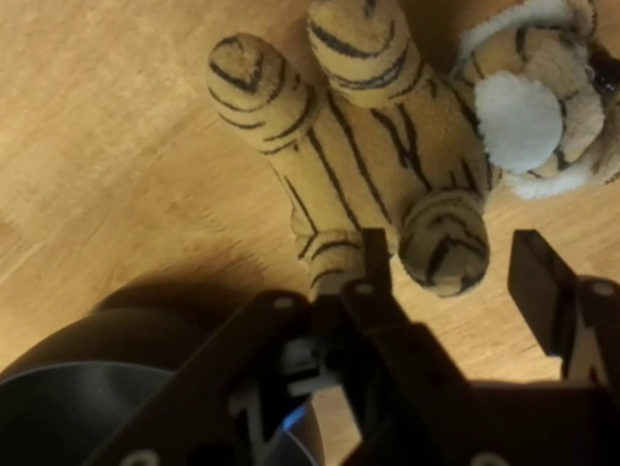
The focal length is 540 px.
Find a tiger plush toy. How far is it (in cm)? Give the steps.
Location: (393, 146)
Edge pixels: (287, 193), (593, 32)
Apparent span = √((593 − 287)² + (193 − 32)²) = 346 px
Physical span ≈ 11.9 cm
Distance = focal length × physical span / apparent span = 540 × 11.9 / 346 = 18.6 cm
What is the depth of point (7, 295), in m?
0.293
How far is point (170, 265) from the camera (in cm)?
27.6
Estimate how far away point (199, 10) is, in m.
0.209
